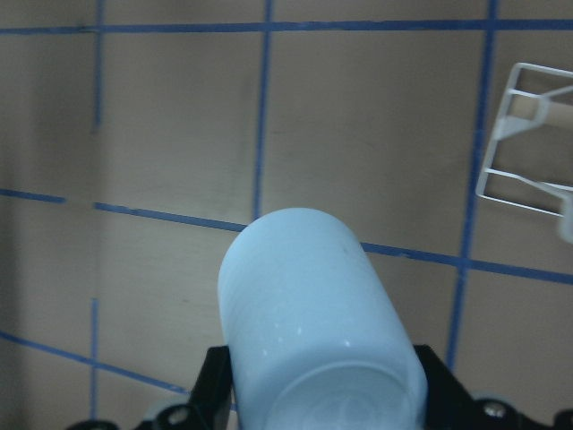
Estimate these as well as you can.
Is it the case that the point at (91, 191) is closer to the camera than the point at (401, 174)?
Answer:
no
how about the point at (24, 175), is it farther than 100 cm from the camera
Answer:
no
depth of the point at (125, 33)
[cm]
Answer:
55.0 cm
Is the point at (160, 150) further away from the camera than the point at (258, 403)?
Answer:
yes
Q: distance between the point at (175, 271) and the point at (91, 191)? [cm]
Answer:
17.2 cm
